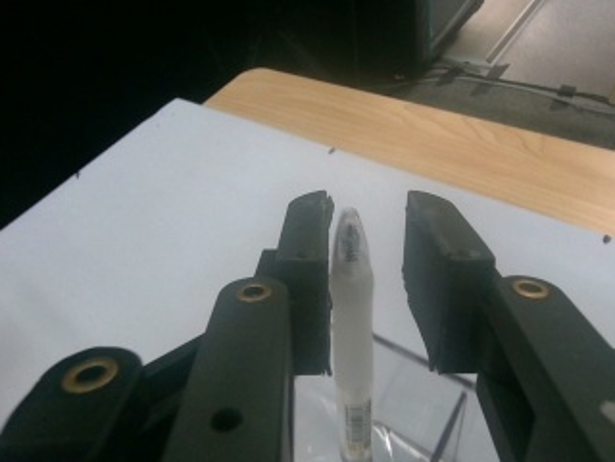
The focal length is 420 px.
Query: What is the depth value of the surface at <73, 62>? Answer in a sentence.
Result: Seen from the camera, the surface at <73, 62> lies at a depth of 30.7 inches.
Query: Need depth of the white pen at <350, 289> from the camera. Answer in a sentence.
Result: As far as I can tell, the white pen at <350, 289> is 3.8 inches from the camera.
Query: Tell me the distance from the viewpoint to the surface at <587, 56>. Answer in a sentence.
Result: The estimated depth of the surface at <587, 56> from the camera is 57.1 inches.
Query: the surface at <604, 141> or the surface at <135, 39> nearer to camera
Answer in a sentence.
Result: In the comparison between the surface at <604, 141> and the surface at <135, 39>, the closer to the camera is the surface at <135, 39>.
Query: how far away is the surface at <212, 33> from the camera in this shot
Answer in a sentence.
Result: The surface at <212, 33> has a depth from the camera of 41.9 inches.
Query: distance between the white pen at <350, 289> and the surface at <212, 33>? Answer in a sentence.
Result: The surface at <212, 33> lies at a distance from the white pen at <350, 289> of about 44.1 inches.
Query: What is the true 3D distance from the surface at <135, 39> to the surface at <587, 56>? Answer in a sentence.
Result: The surface at <587, 56> lies at a distance from the surface at <135, 39> of about 59.5 inches.
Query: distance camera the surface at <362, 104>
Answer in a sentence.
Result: The distance from the camera to the surface at <362, 104> is 15.8 inches.
